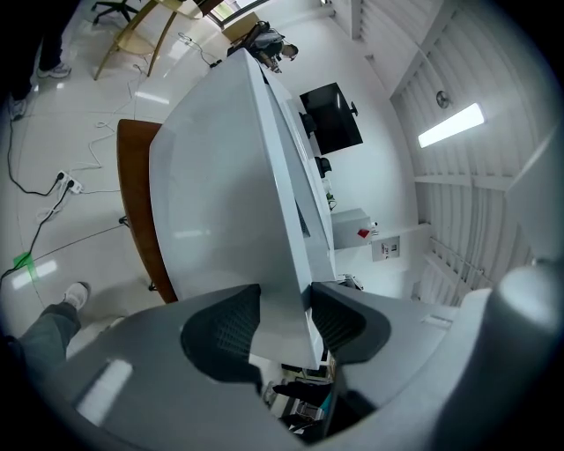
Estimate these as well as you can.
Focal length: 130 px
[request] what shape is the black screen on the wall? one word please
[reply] rectangular
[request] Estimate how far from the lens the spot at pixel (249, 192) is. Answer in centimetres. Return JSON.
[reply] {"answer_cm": 7.9}
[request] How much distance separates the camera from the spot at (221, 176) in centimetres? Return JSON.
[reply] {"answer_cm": 8.2}
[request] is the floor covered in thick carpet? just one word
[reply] no
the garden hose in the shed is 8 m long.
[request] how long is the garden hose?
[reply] 8 m
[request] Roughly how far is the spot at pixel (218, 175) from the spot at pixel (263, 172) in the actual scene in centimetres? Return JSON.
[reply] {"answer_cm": 3.3}
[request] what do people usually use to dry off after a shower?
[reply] a towel
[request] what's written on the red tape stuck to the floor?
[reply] the tape on the floor is green, not red.
